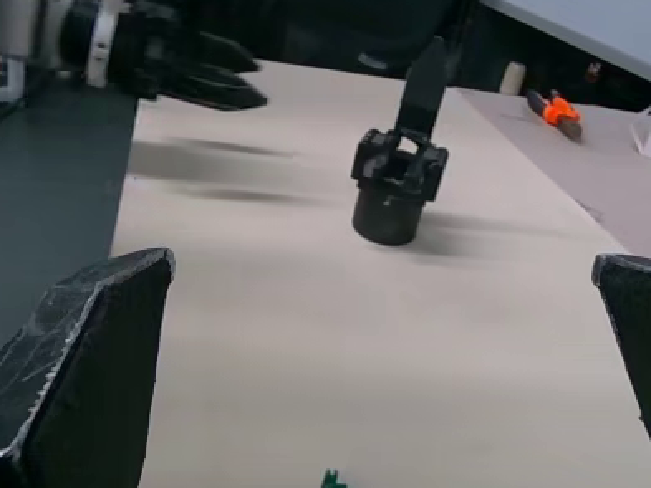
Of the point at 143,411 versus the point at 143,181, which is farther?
the point at 143,181

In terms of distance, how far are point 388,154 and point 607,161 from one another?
1.288ft

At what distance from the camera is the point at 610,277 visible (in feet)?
0.323

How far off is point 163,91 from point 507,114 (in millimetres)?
472

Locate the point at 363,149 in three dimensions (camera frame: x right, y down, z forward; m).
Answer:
(0.025, -0.060, 0.411)

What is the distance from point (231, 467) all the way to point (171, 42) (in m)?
0.288

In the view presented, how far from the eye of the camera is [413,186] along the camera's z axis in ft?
1.336

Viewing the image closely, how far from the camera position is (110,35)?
1.358 feet

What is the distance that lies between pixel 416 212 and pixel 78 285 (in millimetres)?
356

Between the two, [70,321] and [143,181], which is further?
[143,181]

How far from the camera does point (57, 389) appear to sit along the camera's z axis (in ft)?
0.213

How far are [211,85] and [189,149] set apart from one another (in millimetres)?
65

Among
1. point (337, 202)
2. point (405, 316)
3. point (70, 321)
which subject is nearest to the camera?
point (70, 321)

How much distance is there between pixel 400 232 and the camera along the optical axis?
0.430 meters

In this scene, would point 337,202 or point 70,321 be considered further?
point 337,202

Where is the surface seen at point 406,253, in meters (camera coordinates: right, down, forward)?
(0.055, 0.007, 0.429)

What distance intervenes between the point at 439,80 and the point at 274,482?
0.281 meters

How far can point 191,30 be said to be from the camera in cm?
44.2

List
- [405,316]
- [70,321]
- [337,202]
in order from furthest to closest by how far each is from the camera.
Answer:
1. [337,202]
2. [405,316]
3. [70,321]

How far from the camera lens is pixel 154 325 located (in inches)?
3.78

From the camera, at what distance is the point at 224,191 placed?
1.490 ft

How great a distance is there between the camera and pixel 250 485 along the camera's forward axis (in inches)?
9.89

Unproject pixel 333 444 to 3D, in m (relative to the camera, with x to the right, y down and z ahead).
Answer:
(0.004, 0.083, 0.275)
